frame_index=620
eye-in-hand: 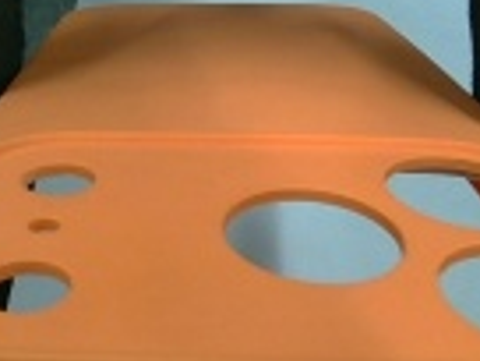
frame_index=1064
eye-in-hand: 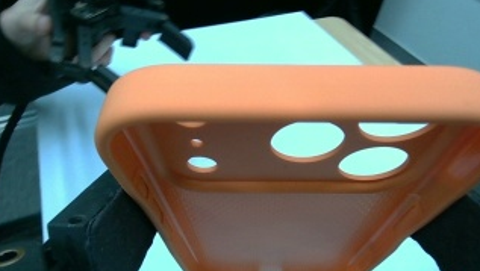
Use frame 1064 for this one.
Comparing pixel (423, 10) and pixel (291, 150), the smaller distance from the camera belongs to pixel (291, 150).
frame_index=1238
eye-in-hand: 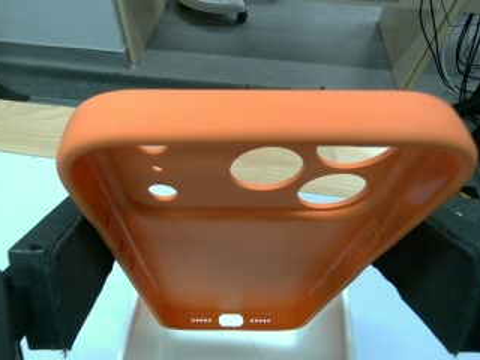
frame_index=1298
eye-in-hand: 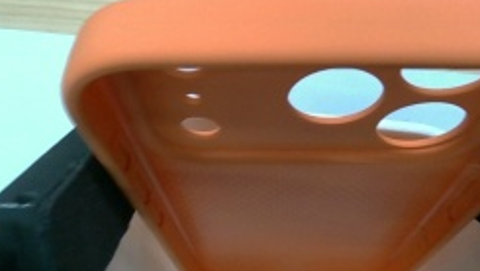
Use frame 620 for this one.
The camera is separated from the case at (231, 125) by 9.5 centimetres.
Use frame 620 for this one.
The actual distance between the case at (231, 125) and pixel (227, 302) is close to 3.5 centimetres.
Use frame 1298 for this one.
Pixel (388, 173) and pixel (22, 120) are 20.9 centimetres apart.
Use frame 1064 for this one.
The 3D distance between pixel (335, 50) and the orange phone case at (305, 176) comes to 55.8 centimetres.
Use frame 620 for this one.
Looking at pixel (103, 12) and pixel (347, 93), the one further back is pixel (103, 12).
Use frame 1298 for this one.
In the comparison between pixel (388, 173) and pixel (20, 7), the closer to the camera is pixel (388, 173).
